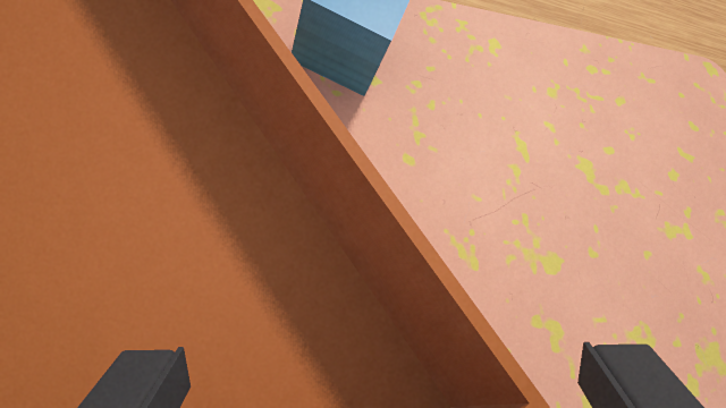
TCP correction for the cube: left: 1.1 centimeters, up: 6.2 centimeters
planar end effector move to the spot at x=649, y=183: right: 11.5 centimeters, up: 0.4 centimeters
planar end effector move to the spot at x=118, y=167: left: 7.7 centimeters, up: 2.7 centimeters
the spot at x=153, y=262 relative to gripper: left: 6.3 centimeters, up: 0.4 centimeters, forward: 3.8 centimeters
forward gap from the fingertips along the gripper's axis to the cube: 8.7 centimeters
